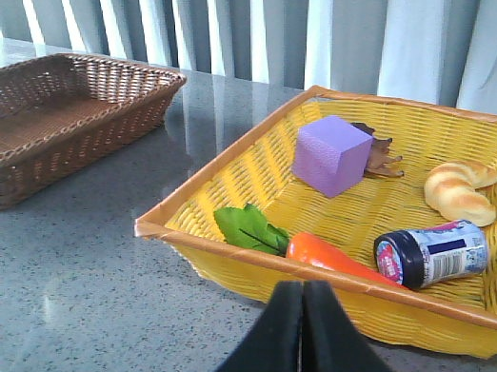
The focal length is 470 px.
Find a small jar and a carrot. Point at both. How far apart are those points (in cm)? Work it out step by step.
Small jar: pixel (417, 259), depth ~ 36.3 cm
Carrot: pixel (309, 249), depth ~ 35.8 cm
Offset across the image ~ 8.4 cm
Depth offset = 36.3 - 35.8 = 0.5 cm
Distance = sqrt(offset across the image**2 + depth offset**2) = sqrt(8.4**2 + 0.5**2) = 8.4 cm
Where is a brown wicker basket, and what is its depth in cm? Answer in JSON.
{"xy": [72, 107], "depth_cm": 69.0}
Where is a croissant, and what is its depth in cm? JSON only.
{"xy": [451, 184], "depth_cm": 47.6}
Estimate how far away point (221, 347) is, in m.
0.341
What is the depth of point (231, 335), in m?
0.350
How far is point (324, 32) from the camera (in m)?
0.775
